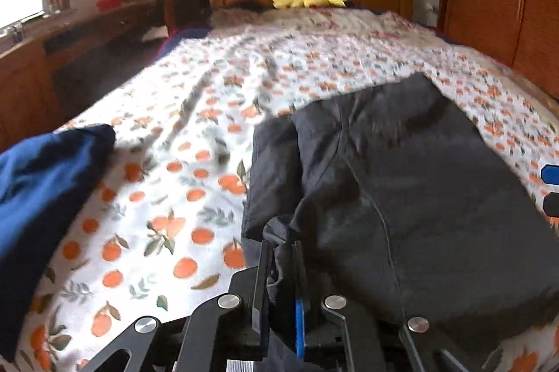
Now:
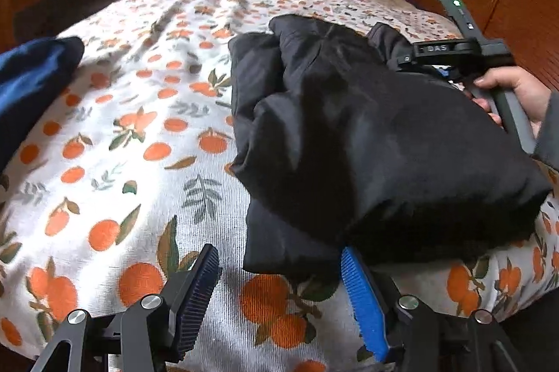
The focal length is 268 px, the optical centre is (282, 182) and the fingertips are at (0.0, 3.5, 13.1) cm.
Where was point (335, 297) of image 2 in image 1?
out of view
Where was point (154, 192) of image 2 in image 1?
[182, 311]
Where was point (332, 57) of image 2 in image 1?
[349, 156]
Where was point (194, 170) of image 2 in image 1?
[217, 289]
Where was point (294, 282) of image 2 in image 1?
out of view
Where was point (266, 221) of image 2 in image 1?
[269, 347]
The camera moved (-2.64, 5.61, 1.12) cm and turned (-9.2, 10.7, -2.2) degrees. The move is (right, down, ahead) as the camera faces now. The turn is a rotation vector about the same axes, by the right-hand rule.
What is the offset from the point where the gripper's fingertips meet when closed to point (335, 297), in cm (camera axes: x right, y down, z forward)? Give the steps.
In image 1: out of view, so can't triangulate
Estimated depth: about 13.7 cm
Right of the camera: about 2.9 cm
Down from the camera: about 6.4 cm
From the fingertips = (right, down, depth) - fingertips = (2.9, 6.4, 13.7) - (0.0, 3.5, 13.1) = (2.9, 2.9, 0.6) cm
Would closing now pinch that exact spot? no
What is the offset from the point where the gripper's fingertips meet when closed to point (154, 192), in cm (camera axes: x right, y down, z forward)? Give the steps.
In image 1: (182, 311)
Lens distortion: too large to triangulate
Estimated depth: about 15.0 cm
Right of the camera: about -7.8 cm
Down from the camera: about 0.6 cm
From the fingertips = (right, down, depth) - fingertips = (-7.8, 0.6, 15.0) - (0.0, 3.5, 13.1) = (-7.8, -2.9, 1.9) cm
Would closing now pinch that exact spot? no
